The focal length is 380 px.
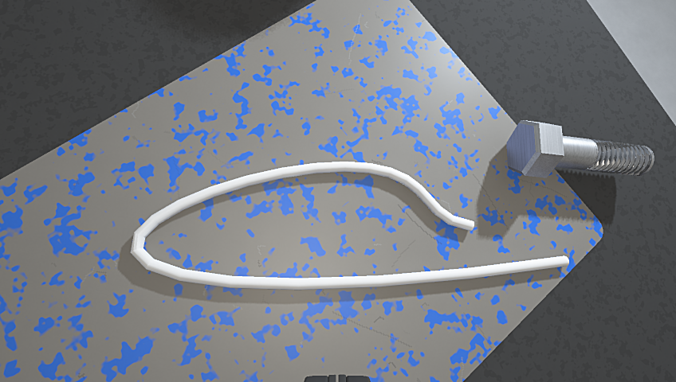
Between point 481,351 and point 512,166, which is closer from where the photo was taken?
point 481,351

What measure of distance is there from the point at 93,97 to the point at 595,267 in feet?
1.04

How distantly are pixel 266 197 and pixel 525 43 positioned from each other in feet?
0.70

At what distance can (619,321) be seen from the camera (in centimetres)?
23.0

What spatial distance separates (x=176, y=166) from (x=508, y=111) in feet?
0.70

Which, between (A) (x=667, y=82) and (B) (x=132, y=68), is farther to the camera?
(A) (x=667, y=82)

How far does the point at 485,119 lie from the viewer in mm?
248

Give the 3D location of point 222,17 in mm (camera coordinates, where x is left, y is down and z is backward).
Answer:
(72, -109, -237)

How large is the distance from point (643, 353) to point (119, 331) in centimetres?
29.7

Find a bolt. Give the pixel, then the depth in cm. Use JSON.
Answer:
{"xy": [552, 150], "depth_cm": 21.3}

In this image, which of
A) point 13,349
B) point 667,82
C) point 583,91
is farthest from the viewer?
point 667,82

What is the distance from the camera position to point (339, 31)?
247mm

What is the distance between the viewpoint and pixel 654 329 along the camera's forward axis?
0.23 meters

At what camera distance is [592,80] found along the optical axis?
10.60 inches

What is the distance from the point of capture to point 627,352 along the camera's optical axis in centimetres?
22.6

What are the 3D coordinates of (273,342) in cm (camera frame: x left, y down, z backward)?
(3.4, 7.9, -19.7)

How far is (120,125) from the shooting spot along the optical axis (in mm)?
211

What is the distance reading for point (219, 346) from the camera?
19.3 cm
